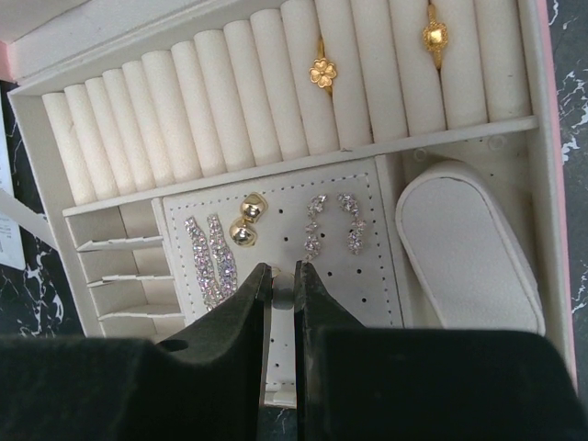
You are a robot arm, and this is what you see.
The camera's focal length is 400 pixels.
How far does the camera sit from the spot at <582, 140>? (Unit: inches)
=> Roughly 7.1 inches
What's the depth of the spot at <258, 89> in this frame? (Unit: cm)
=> Roughly 16.4 centimetres
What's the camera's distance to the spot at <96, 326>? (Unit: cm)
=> Roughly 22.0 centimetres
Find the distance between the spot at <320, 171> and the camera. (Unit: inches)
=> Roughly 6.1 inches
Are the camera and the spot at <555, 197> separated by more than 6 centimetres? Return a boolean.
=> True
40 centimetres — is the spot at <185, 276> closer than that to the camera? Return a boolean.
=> True
